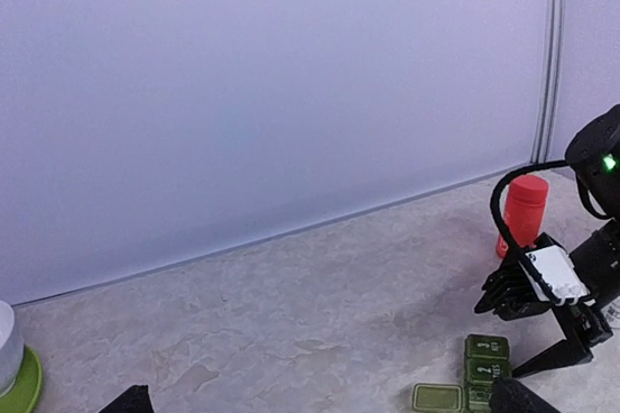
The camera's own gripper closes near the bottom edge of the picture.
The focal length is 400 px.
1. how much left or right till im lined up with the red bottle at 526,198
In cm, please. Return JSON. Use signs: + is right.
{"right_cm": 25.3}
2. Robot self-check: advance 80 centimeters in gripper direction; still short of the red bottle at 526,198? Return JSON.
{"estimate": false}
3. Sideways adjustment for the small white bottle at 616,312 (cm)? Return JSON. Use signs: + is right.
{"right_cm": 32.6}
